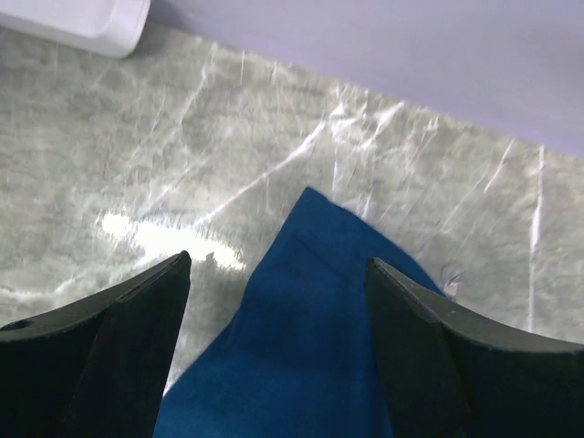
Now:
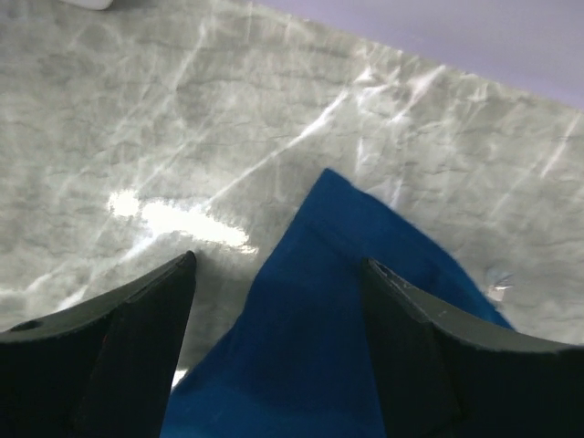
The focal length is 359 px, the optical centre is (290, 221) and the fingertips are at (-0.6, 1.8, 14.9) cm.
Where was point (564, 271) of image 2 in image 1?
[506, 269]
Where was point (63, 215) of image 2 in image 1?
[85, 228]
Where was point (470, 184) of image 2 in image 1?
[427, 198]
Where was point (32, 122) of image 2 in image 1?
[59, 150]
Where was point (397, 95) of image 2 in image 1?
[365, 126]
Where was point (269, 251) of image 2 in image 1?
[261, 255]
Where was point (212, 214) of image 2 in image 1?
[212, 226]
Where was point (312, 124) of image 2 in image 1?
[296, 150]
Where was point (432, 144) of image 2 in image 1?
[394, 166]
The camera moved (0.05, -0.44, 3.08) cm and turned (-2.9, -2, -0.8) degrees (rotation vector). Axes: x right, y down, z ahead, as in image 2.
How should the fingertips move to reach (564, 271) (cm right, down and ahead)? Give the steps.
Same point in image 1: (506, 269)
Lens distortion: small
Corrected for the turn = (506, 269) rotated by (2.9, 2, 0.8) degrees = (522, 255)
Disparity in x = 522 - 564 = -42 px
Pixels from centre = 522 - 290 = 232 px
Depth = (focal length * move right - pixels from centre * move ahead) / disparity = (359 * 0.05 - 232 * 3.08) / (-42) = (17.95 - 714.56) / (-42) = -696.61 / (-42) = 16.6 cm
Right of the camera ≈ 12.9 cm
Down from the camera ≈ 2.4 cm
Offset = (right, down, depth) - fingertips = (12.9, 2.4, 16.6) - (-0.6, 1.8, 14.9) = (13.5, 0.6, 1.7) cm
Between the fingers? no
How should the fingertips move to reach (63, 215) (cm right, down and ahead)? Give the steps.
Same point in image 1: (85, 228)
Lens distortion: small
Corrected for the turn = (85, 228) rotated by (2.9, 2, 0.8) degrees = (101, 207)
Disparity in x = 101 - 63 = 38 px
Pixels from centre = 101 - 290 = -189 px
Depth = (focal length * move right - pixels from centre * move ahead) / disparity = (359 * 0.05 - (-189) * 3.08) / 38 = (17.95 - (-582.12)) / 38 = 600.07 / 38 = 15.8 cm
Right of the camera ≈ -10.2 cm
Down from the camera ≈ -0.2 cm
Offset = (right, down, depth) - fingertips = (-10.2, -0.2, 15.8) - (-0.6, 1.8, 14.9) = (-9.6, -2.0, 0.9) cm
Between the fingers? no
